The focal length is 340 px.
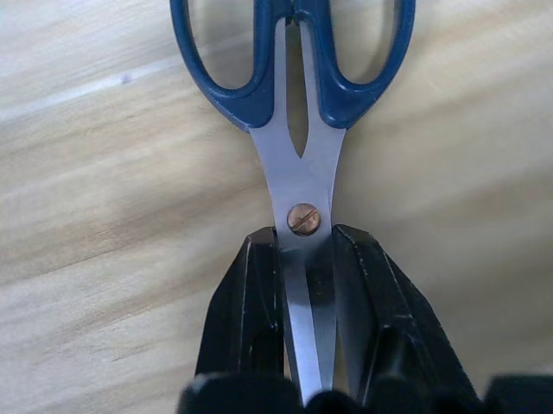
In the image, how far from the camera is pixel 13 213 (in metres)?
0.118

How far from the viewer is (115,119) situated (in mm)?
118

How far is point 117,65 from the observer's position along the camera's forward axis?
12.0 cm

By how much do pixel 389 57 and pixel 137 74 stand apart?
0.085m

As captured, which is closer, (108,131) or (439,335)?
(439,335)

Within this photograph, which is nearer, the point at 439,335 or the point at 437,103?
the point at 439,335

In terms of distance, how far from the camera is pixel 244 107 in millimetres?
100

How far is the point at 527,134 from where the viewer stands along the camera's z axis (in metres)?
0.110

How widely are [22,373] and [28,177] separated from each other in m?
0.067

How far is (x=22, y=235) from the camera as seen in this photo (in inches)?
4.62

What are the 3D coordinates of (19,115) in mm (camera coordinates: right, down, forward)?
(-92, -34, 121)

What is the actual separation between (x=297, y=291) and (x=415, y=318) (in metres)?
0.038

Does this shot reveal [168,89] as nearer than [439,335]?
No

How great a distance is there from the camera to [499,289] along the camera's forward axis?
105mm

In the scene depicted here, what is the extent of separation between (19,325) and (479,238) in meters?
0.155

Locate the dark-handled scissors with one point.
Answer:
(294, 129)

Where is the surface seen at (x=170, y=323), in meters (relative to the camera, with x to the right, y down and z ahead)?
(-0.035, 0.038, 0.112)

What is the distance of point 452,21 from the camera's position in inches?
4.55
